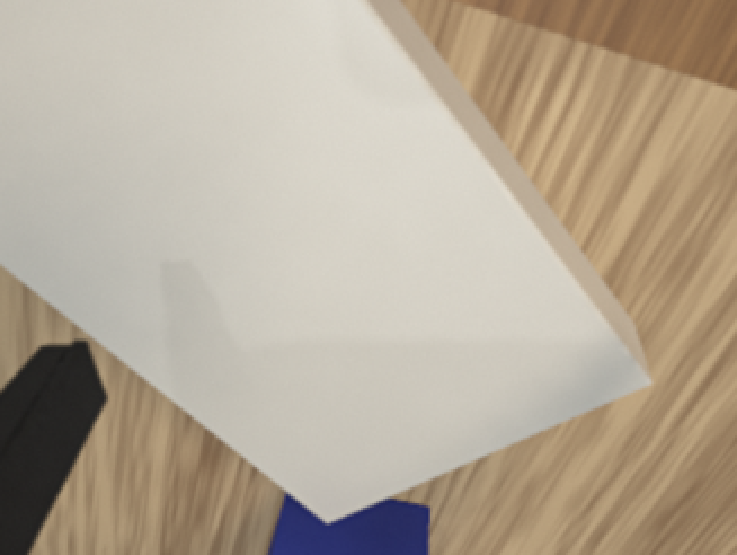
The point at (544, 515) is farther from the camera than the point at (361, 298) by 7.1 centimeters.
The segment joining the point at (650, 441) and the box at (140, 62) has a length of 15.4 centimeters.
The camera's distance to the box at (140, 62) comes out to 11.3 centimeters.
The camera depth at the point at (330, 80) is 11.1 centimeters.
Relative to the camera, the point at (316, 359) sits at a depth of 15.0 centimeters.
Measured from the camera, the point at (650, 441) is 18.6 centimeters away.
